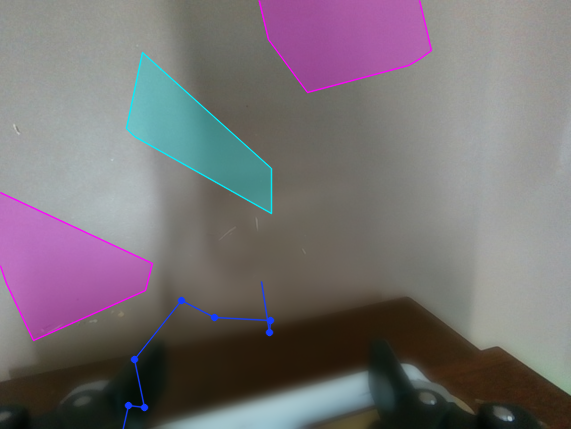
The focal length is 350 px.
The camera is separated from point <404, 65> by 27.9cm.
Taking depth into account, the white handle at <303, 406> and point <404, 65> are 25.9cm apart.
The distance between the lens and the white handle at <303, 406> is 18.6cm.
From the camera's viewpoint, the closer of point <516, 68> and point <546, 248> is point <516, 68>.
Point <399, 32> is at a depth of 27.1cm.
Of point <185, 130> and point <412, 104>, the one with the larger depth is point <412, 104>.
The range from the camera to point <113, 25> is 21.9cm.
